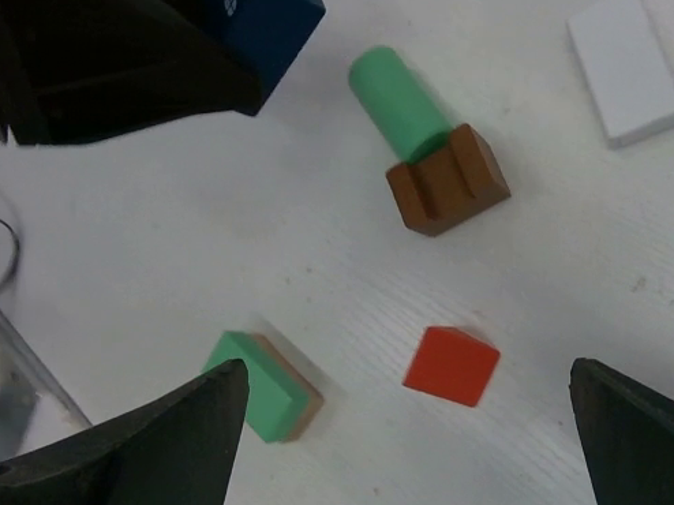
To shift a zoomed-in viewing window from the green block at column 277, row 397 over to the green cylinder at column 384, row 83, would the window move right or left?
right
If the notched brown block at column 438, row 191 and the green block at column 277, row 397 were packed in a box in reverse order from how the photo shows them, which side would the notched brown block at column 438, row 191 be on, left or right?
left
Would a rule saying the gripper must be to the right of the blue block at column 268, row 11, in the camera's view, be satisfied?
yes
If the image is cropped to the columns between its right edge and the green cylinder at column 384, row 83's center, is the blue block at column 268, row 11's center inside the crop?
no
